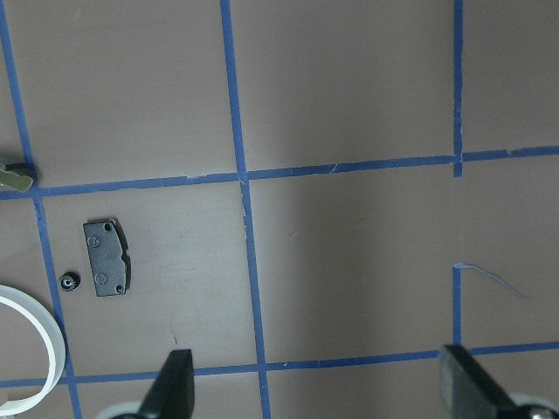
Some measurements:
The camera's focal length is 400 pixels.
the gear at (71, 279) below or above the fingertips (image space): above
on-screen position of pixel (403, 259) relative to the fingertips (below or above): above
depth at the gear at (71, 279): 475 mm
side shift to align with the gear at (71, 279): left by 262 mm
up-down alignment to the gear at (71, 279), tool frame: down by 59 mm
